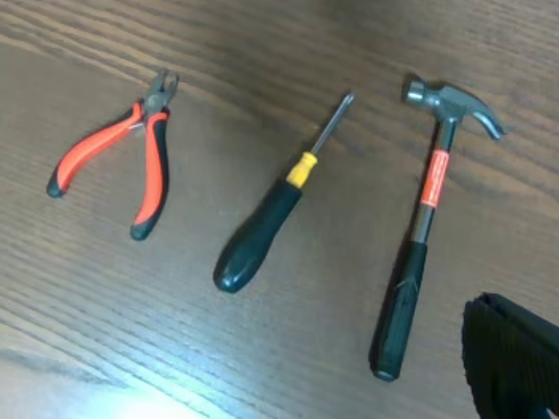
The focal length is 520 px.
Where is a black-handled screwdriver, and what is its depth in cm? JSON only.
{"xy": [245, 253], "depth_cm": 31.3}
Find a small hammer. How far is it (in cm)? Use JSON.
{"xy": [453, 103], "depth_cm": 33.1}
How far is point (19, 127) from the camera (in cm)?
35.0
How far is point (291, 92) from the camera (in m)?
0.348
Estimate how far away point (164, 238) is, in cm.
32.9
